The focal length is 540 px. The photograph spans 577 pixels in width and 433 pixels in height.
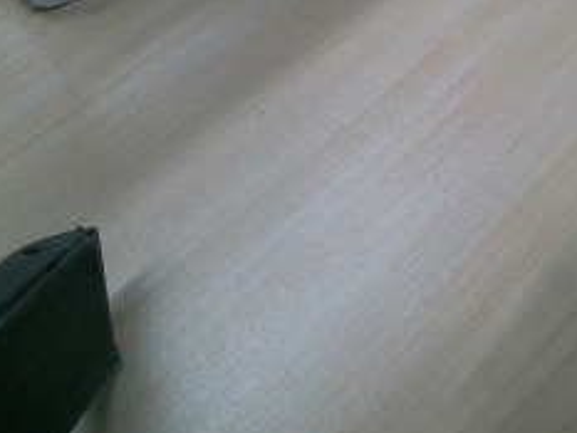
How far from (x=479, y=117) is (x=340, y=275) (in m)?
0.064

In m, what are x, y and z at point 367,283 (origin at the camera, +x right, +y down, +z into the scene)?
(0.020, 0.017, 0.134)

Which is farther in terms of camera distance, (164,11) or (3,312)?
(164,11)

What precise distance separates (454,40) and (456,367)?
104 millimetres

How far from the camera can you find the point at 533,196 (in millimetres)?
142

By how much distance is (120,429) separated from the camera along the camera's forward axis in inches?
4.79

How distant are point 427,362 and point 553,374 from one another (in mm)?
29

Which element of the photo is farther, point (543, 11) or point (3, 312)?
point (543, 11)

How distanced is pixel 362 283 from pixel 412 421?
34 mm

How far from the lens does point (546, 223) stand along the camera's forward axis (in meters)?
0.138

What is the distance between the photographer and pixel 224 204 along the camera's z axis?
147mm

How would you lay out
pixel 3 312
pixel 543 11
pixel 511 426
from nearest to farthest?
1. pixel 3 312
2. pixel 511 426
3. pixel 543 11

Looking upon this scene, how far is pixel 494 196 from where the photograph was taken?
0.142m

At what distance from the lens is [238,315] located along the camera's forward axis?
13.2 cm

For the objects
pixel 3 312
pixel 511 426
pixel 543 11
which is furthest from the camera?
pixel 543 11

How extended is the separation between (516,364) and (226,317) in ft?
0.228

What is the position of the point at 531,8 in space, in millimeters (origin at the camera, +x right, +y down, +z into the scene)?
(81, -69, 174)

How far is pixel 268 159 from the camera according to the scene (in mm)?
153

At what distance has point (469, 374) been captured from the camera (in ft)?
0.400

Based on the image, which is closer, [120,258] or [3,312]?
[3,312]

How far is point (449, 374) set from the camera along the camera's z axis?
0.122 meters

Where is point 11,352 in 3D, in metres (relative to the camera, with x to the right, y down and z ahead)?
(-0.035, 0.017, 0.070)

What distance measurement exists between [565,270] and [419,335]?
42mm
